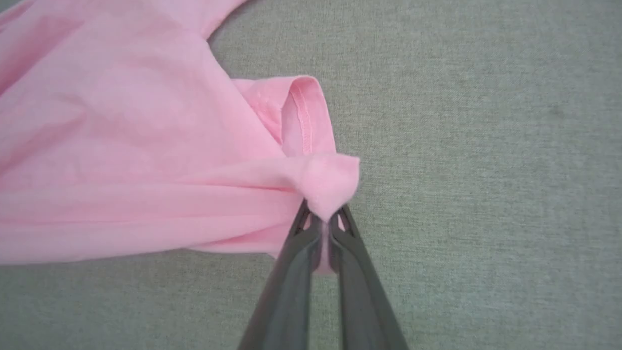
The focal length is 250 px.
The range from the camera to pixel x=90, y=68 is 17 centimeters.
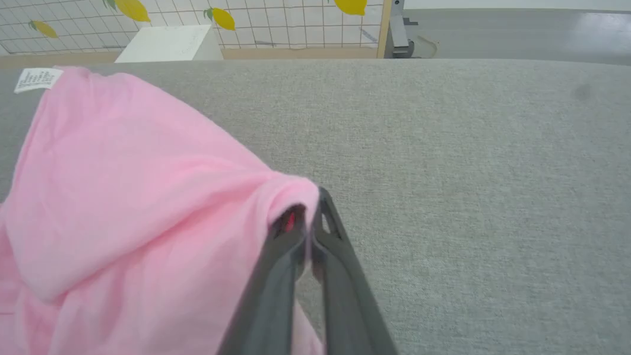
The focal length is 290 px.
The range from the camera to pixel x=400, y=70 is 29 centimeters.
